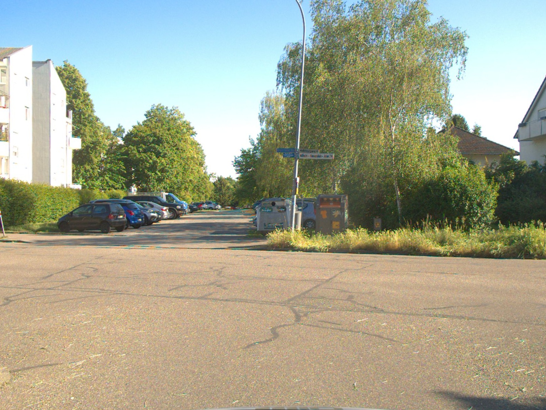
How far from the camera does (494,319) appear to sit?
734 cm

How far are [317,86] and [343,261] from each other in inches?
530

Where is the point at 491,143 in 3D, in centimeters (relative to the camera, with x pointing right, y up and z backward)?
(2312, 619, -5830)

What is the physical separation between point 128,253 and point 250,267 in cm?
598

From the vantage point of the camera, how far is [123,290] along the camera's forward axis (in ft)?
32.4

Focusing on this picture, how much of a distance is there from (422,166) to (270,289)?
13835mm

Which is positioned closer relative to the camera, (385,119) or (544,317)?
(544,317)

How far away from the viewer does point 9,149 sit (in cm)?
4717

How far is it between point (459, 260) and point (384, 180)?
9.14 metres

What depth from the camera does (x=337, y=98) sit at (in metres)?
28.8

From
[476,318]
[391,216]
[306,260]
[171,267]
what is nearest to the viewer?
[476,318]

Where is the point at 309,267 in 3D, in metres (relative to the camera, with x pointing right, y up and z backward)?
(0.89, -1.44, -13.29)

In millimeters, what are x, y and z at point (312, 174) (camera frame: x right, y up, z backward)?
(2184, 1639, -30897)

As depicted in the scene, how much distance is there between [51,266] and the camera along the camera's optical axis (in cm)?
1397

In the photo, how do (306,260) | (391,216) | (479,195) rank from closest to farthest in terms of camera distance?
(306,260)
(479,195)
(391,216)

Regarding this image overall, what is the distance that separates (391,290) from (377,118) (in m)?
14.4

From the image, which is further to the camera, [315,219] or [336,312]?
[315,219]

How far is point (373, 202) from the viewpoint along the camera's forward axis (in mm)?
27709

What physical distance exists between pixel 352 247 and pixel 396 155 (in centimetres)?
521

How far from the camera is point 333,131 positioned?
27.7 metres

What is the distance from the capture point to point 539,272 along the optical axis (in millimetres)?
12179

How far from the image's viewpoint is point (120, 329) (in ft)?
22.3

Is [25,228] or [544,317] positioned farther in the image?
[25,228]
